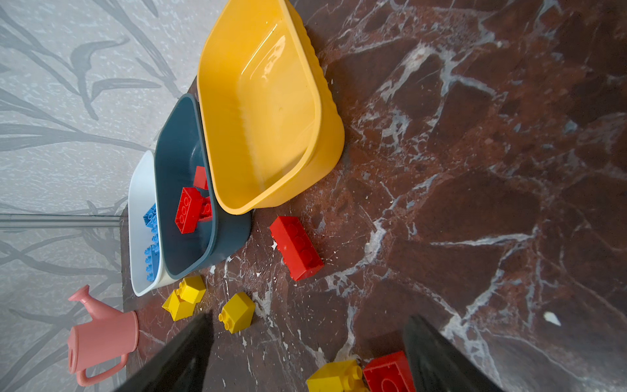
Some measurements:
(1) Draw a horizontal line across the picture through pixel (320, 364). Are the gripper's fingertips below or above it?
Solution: In the picture, the gripper's fingertips are above pixel (320, 364).
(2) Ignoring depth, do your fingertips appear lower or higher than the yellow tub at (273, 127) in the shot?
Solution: In the shot, the fingertips appear lower than the yellow tub at (273, 127).
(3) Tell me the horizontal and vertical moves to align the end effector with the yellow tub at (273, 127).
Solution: Go 47 mm left and 34 mm up.
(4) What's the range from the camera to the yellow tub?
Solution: I'd estimate 299 mm.
